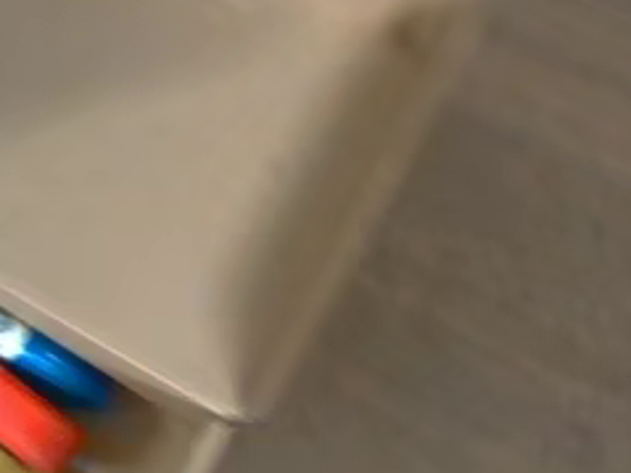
Q1. Check whether the distance from the camera to the surface at (431, 458) exceeds 200 millimeters. Format: JSON
A1. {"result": true}

Q2. Check whether the distance from the camera to the surface at (484, 181) exceeds 300 millimeters. Format: JSON
A2. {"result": true}

Q3. Check whether the distance from the camera to the surface at (447, 107) exceeds 500 millimeters. Format: JSON
A3. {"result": false}

Q4. Check whether the distance from the camera to the surface at (191, 302) exceeds 100 millimeters. Format: JSON
A4. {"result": true}

Q5. Check whether the distance from the camera to the surface at (413, 453) exceeds 500 millimeters. Format: JSON
A5. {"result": false}

Q6. Check whether the distance from the camera to the surface at (595, 458) exceeds 250 millimeters. Format: JSON
A6. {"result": true}

Q7. The surface at (431, 458) to the surface at (484, 181), how far? Use millimetres. A rough figure will do. Format: JSON
A7. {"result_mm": 118}

Q8. Estimate how far from the lens the surface at (11, 6) is. Use millimetres. A rough figure will do. Format: JSON
A8. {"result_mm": 263}

